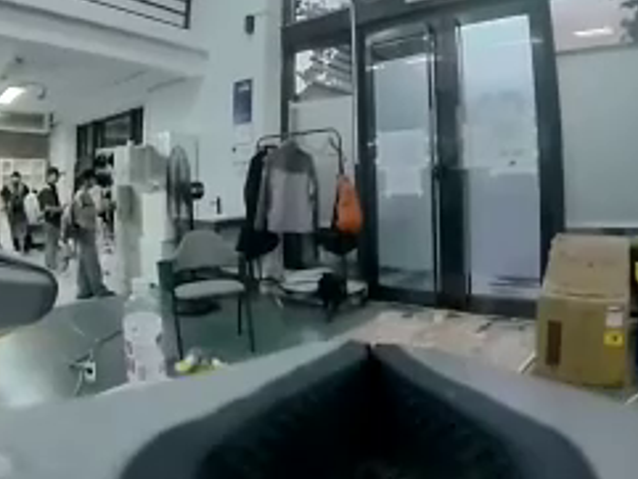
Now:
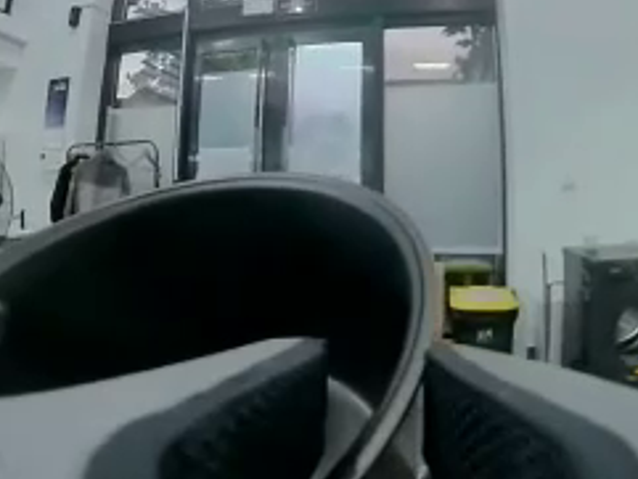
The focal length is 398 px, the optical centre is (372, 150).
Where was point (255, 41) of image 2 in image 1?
[421, 26]
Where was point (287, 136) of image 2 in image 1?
[461, 115]
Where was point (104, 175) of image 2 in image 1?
[293, 163]
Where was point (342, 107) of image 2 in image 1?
[514, 82]
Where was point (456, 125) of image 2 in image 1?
[632, 92]
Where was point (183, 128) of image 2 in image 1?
[361, 115]
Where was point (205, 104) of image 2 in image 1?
[378, 91]
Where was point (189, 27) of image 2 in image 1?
[356, 21]
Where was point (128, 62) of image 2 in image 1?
[300, 60]
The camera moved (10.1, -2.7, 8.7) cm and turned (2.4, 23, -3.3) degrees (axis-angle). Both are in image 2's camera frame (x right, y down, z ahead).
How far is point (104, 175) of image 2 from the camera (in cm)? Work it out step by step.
Same point in image 1: (293, 163)
Lens distortion: too large to triangulate
Estimated depth ~ 278.4 cm
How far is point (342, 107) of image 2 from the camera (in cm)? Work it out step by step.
Same point in image 1: (514, 82)
Lens distortion: small
Without the rotation = (514, 82) rotated by (-2.4, -23, 3.3) degrees = (351, 106)
Disparity in x = 351 - 342 = 9 px, too small to triangulate
Estimated depth ~ 301.3 cm
